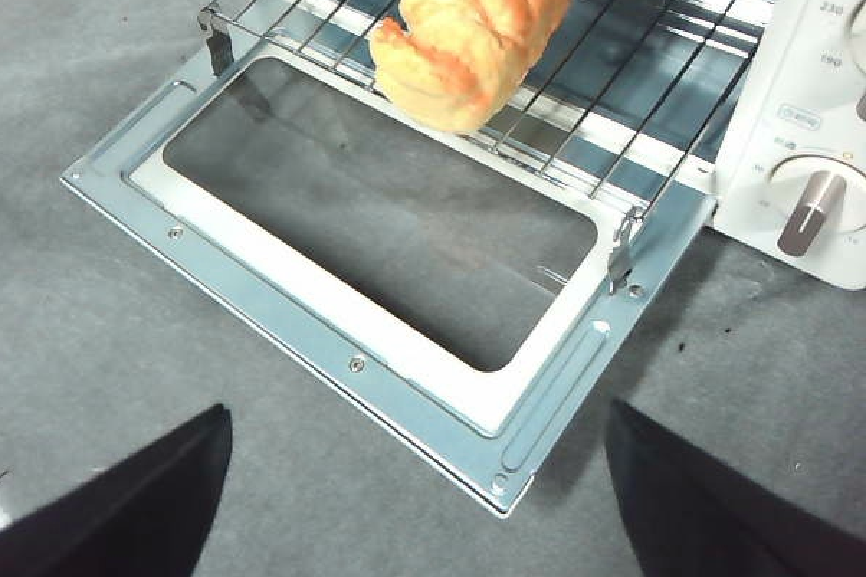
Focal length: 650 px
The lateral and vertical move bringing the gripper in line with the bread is 2.5 cm to the right and 7.4 cm up.
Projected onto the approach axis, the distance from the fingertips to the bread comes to 16.2 cm.
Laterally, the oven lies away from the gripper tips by 2.1 cm to the right.
